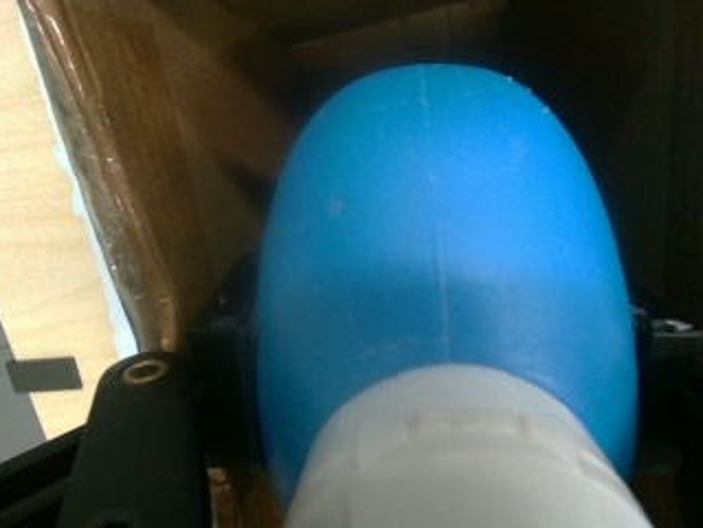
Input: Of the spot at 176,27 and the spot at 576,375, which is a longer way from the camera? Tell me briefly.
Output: The spot at 176,27 is farther.
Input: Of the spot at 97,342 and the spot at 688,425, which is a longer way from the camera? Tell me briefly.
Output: The spot at 97,342 is farther.
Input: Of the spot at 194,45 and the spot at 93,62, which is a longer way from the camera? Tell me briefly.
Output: The spot at 194,45 is farther.
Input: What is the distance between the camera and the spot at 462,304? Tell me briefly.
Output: It's roughly 6.1 cm from the lens.
